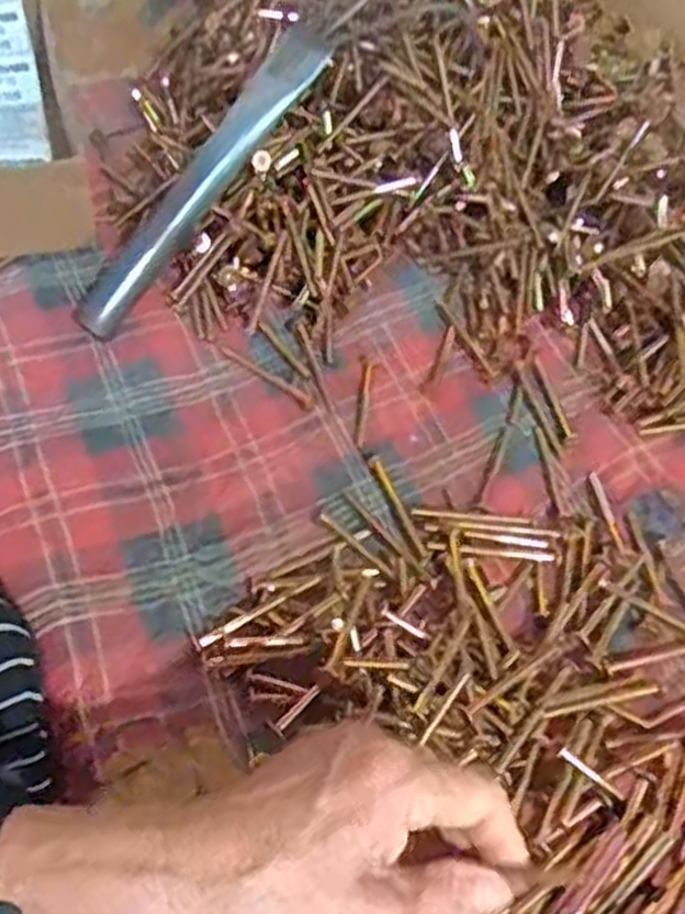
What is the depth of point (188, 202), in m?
0.519
